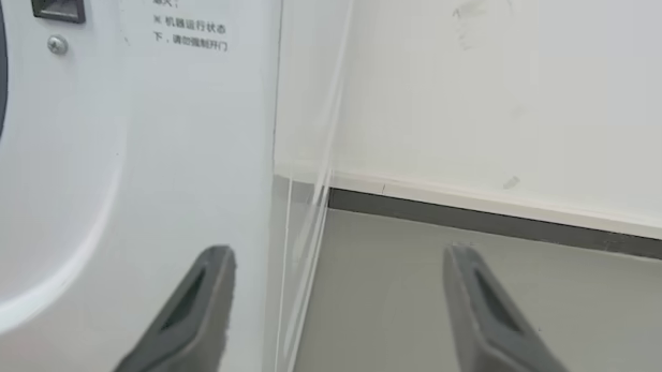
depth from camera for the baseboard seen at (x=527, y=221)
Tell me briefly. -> The depth of the baseboard seen at (x=527, y=221) is 92.2 centimetres.
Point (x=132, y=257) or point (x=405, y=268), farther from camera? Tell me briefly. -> Of point (x=132, y=257) and point (x=405, y=268), the one sitting further away is point (x=405, y=268).
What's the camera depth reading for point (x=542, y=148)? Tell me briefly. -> From the viewpoint of this photo, point (x=542, y=148) is 86.0 centimetres away.
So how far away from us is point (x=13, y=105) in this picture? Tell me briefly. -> In this image, the depth of point (x=13, y=105) is roughly 26.5 centimetres.
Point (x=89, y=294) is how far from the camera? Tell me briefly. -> Point (x=89, y=294) lies at roughly 29.8 centimetres from the camera.
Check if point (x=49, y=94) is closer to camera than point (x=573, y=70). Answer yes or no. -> yes
